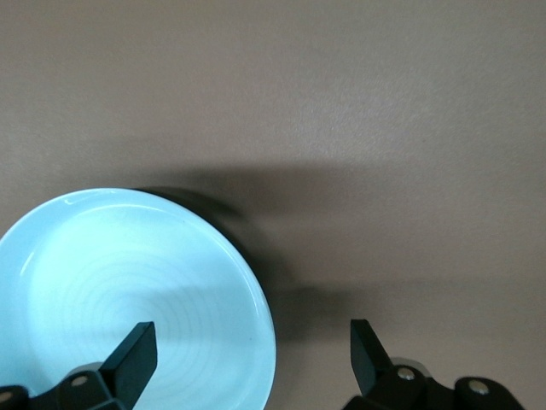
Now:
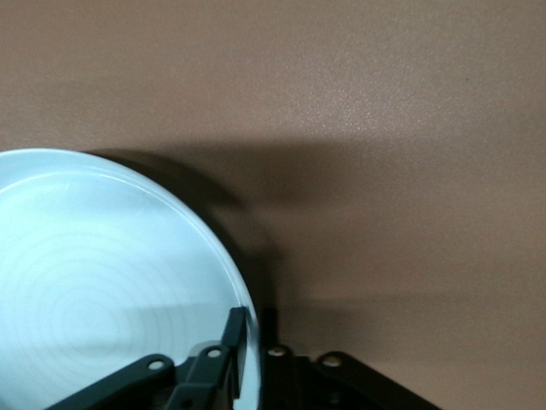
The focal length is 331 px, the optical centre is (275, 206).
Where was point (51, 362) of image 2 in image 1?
[98, 355]
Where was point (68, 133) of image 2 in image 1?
[126, 174]
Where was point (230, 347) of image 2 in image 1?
on the gripper
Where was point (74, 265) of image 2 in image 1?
[123, 275]
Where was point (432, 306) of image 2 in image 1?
[402, 308]
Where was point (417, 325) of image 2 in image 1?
[391, 323]
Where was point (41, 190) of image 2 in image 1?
[101, 216]
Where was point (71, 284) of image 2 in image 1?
[119, 290]
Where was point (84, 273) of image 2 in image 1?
[131, 282]
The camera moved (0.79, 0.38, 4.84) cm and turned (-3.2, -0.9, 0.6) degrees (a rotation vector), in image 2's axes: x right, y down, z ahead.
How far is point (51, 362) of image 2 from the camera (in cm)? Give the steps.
In image 1: (98, 355)
Lens distortion: small
With the camera's turn undone = (98, 355) rotated by (3.2, 0.9, -0.6) degrees = (110, 334)
Disparity in x = 110 - 51 = 59 px
Pixels from centre = 110 - 275 = -165 px
Depth = (focal length · move right - pixels from centre · move ahead) / disparity = (331 · 0.79 - (-165) · 4.84) / 59 = (261.49 - (-798.6)) / 59 = 1060.09 / 59 = 18.0 cm
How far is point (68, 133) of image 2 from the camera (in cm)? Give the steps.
In image 1: (126, 174)
Lens distortion: small
With the camera's turn undone = (126, 174) rotated by (3.2, 0.9, -0.6) degrees = (131, 157)
Disparity in x = 131 - 68 = 63 px
Pixels from centre = 131 - 275 = -144 px
Depth = (focal length · move right - pixels from centre · move ahead) / disparity = (331 · 0.79 - (-144) · 4.84) / 63 = (261.49 - (-696.96)) / 63 = 958.45 / 63 = 15.2 cm
